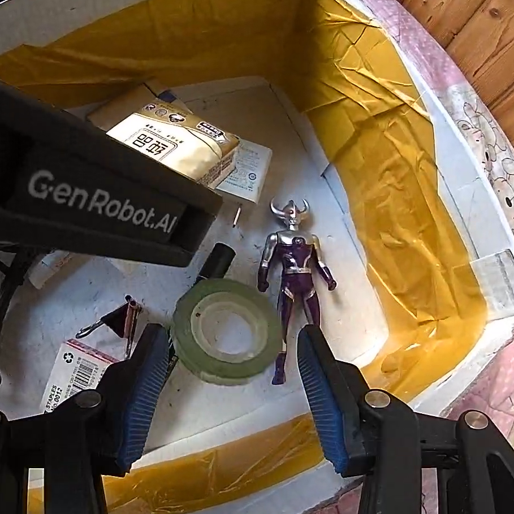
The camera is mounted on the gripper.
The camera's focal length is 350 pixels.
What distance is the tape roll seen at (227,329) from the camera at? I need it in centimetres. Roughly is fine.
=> 12 centimetres.
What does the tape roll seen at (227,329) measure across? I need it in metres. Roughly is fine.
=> Looks like 0.04 metres.
